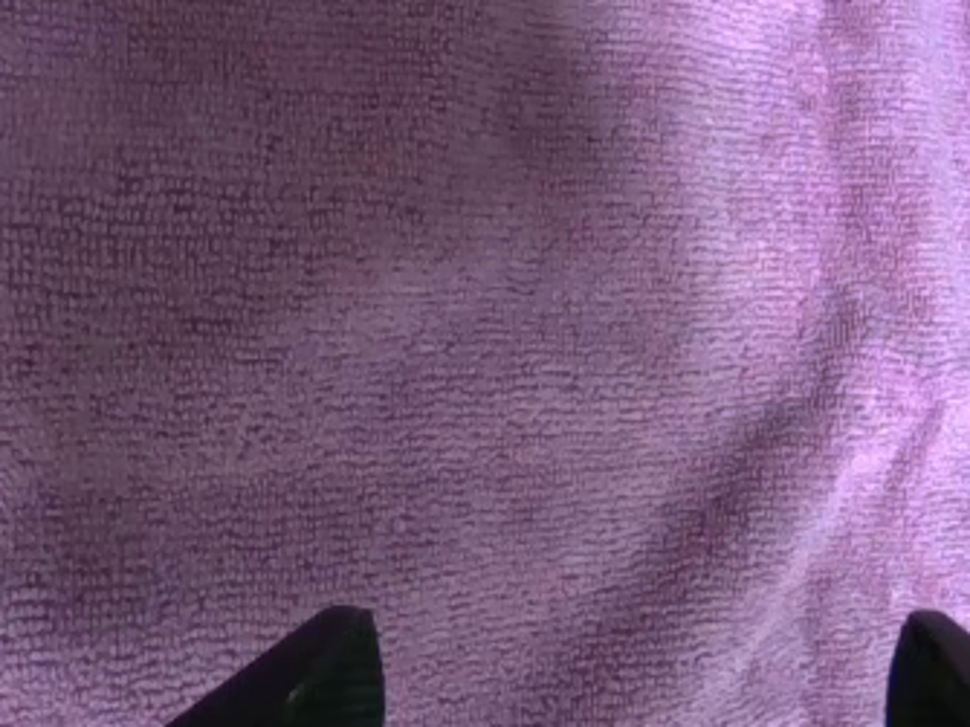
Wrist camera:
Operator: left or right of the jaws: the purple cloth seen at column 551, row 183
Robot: left
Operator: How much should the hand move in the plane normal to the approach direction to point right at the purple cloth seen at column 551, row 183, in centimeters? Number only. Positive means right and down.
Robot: -1.3, -2.2
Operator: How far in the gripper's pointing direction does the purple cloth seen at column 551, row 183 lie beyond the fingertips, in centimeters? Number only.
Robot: 8.8
